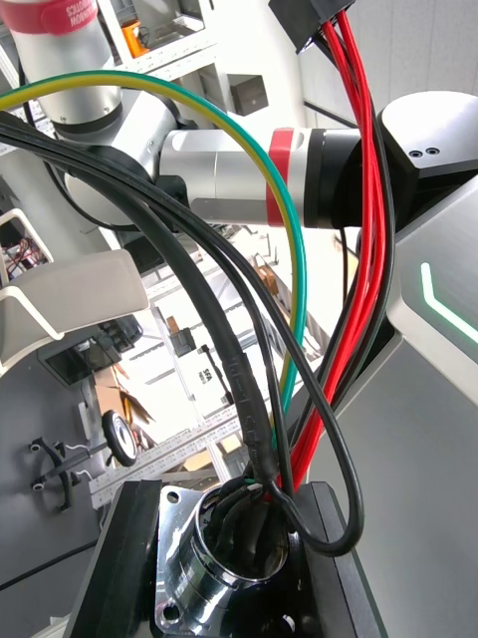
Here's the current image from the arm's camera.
Between the spot at pixel (437, 255) and the spot at pixel (447, 556), the greater distance from the camera belongs to the spot at pixel (437, 255).
Between the spot at pixel (463, 267) and the spot at pixel (415, 563), the greater distance from the camera belongs to the spot at pixel (463, 267).
Between the spot at pixel (80, 306) and the spot at pixel (429, 585), the greater distance from the camera belongs to the spot at pixel (80, 306).
The range from the camera to the spot at pixel (446, 267) is twenty centimetres.
A straight line from the spot at pixel (415, 563) to the spot at pixel (80, 306) would be one hundred thirty centimetres long.
Between the spot at pixel (446, 267) and the spot at pixel (429, 585), the distance is fourteen centimetres.
The vector from the spot at pixel (463, 267) to the spot at pixel (447, 556) has a length of thirteen centimetres.
